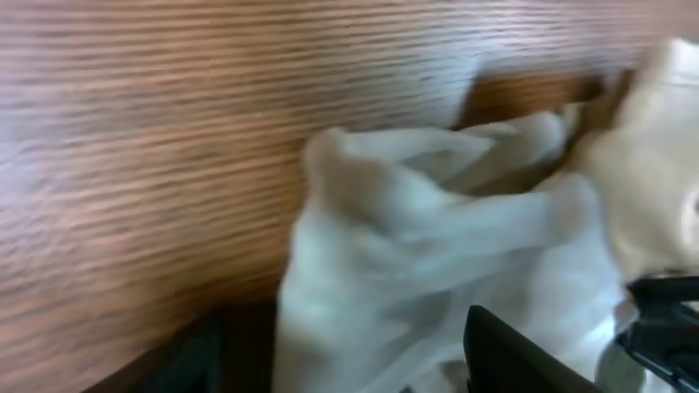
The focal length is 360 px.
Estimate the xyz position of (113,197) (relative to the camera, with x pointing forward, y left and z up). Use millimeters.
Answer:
(82, 56, 0)

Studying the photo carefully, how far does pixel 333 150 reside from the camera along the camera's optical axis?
97mm

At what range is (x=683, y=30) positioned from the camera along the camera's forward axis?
16.3 cm

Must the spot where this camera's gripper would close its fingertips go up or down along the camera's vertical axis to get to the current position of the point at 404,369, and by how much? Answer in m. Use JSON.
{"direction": "down", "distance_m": 0.020}

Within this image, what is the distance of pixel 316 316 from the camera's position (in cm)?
10.0

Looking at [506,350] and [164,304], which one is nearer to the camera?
[506,350]

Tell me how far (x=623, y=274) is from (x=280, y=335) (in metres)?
0.131

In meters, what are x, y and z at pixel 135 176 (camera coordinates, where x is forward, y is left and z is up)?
(0.083, 0.051, 0.005)

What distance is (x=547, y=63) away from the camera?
13.1 centimetres

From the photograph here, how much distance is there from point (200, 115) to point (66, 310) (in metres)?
0.056

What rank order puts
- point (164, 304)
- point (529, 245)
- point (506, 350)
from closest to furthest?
point (506, 350) → point (164, 304) → point (529, 245)

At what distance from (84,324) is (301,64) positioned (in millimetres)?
84

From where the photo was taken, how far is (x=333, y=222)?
9.9 centimetres

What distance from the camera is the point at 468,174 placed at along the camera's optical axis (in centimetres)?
11.4

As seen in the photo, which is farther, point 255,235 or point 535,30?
point 535,30

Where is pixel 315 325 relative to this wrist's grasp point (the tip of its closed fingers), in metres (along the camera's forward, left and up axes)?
(0.005, 0.009, -0.003)

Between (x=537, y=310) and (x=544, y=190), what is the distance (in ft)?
0.137

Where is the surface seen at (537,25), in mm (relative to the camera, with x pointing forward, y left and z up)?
(126, -67, 62)

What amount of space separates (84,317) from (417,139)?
0.323 ft

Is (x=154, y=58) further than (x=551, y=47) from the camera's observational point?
No

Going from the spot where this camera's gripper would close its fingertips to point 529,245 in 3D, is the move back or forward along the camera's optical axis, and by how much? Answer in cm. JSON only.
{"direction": "forward", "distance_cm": 2.0}

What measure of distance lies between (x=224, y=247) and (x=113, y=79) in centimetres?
4.7

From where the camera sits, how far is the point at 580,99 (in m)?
0.143

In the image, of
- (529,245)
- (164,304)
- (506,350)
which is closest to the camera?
(506,350)

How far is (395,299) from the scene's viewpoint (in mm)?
105

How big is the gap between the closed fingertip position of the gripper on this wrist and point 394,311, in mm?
18

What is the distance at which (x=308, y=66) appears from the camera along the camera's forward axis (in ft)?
0.311
